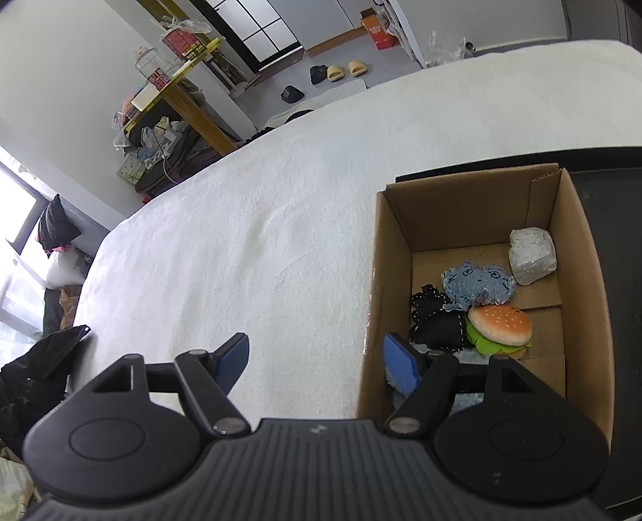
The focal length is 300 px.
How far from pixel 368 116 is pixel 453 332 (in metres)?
0.413

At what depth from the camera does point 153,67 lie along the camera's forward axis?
0.856 meters

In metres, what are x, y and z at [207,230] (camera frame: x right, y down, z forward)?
(-0.218, -0.072, 0.561)

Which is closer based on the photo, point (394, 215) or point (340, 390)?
point (394, 215)

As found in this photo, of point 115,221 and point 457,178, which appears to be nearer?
point 457,178

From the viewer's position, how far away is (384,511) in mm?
35

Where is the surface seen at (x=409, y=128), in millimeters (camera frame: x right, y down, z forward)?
(140, -211, 405)

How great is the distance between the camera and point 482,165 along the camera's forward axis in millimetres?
264

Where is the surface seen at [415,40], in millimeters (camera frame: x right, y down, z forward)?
(459, -1063, 1044)

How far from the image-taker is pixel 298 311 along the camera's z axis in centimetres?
34.5

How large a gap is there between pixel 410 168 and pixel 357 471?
379 millimetres

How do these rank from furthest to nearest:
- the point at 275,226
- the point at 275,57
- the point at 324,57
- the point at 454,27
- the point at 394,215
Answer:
the point at 275,57, the point at 324,57, the point at 454,27, the point at 275,226, the point at 394,215

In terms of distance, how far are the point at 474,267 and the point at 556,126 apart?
0.263 meters

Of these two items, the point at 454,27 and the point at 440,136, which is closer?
the point at 440,136

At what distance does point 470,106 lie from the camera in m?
0.363

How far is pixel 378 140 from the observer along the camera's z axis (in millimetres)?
427

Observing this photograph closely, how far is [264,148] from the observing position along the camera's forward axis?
1.970 feet

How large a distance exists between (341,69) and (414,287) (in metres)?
1.854

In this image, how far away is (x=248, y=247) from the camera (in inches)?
18.13

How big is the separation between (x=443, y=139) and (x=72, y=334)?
104.7 centimetres

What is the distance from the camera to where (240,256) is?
1.512 ft

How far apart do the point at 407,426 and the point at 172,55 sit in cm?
117.0

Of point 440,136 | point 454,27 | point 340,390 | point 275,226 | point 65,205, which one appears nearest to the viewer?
point 340,390
